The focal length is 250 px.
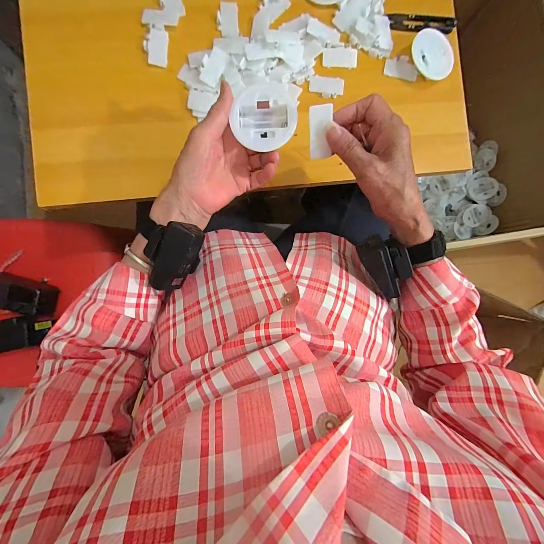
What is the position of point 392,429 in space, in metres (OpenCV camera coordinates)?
(0.077, 0.101, 0.161)

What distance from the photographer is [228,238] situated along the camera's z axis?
0.329 meters

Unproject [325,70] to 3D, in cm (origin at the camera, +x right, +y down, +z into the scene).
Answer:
(7.5, -27.9, 34.9)

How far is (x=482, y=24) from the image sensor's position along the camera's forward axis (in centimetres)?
72.0

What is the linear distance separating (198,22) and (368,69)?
0.788 ft

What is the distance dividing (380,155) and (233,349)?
22.3 cm

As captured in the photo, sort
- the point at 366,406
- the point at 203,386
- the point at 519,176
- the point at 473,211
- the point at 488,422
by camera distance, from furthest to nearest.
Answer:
the point at 473,211, the point at 519,176, the point at 488,422, the point at 203,386, the point at 366,406

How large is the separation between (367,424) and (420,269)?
0.171 meters

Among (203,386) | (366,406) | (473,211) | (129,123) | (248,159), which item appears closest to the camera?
(366,406)

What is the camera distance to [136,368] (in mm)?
258

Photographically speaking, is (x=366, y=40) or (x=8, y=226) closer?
(x=366, y=40)

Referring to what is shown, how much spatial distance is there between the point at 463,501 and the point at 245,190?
0.304 m

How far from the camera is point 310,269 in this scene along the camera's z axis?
272 mm

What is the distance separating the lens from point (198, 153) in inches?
9.62

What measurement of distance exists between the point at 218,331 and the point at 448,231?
0.845 metres

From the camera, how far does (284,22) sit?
0.345 meters

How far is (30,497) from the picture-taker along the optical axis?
141 millimetres

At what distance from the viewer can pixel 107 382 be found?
0.748 ft

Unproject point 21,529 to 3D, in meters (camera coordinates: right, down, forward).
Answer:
(-0.128, 0.131, 0.129)

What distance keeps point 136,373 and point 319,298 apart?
0.659 feet

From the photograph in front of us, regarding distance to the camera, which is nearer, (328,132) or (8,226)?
(328,132)

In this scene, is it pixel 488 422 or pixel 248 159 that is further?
pixel 248 159

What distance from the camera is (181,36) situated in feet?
1.104
